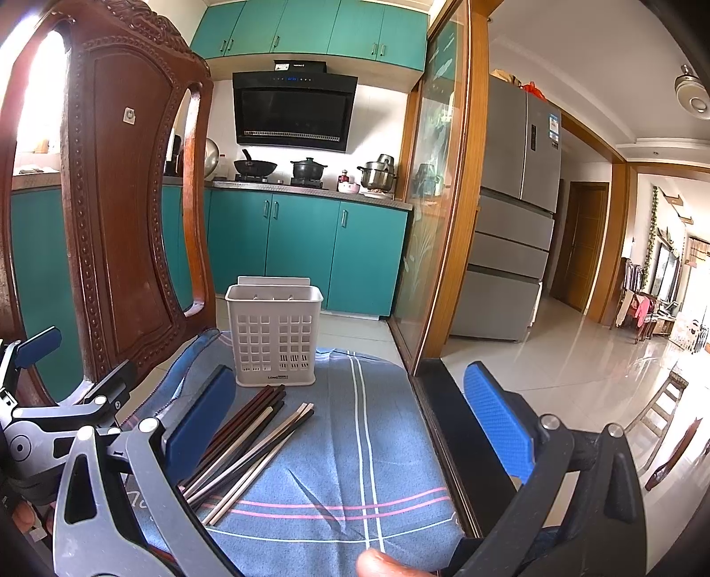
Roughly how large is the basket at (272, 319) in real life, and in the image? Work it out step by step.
Physical size: about 17.6 cm
Opposite edges: (274, 278), (274, 384)
Apparent size = 384 - 278 = 106 px
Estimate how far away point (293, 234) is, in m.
1.619
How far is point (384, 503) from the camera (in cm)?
23.1
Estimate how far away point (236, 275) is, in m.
1.677
